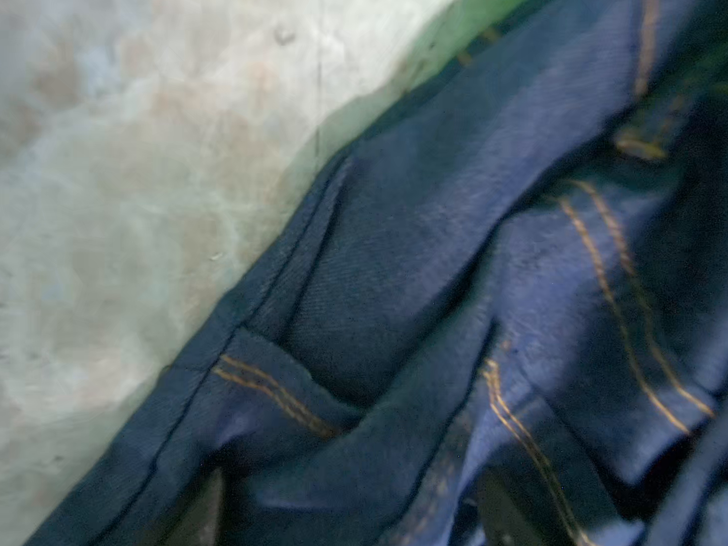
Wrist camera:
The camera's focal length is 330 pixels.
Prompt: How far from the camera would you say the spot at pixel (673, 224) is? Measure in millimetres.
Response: 78

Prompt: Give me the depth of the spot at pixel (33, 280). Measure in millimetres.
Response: 80

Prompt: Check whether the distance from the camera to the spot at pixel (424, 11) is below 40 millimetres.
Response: No.

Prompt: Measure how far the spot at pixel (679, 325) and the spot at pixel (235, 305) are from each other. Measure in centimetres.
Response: 10.1

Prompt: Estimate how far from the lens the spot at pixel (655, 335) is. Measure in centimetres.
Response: 7.8

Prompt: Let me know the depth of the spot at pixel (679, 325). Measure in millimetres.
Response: 75

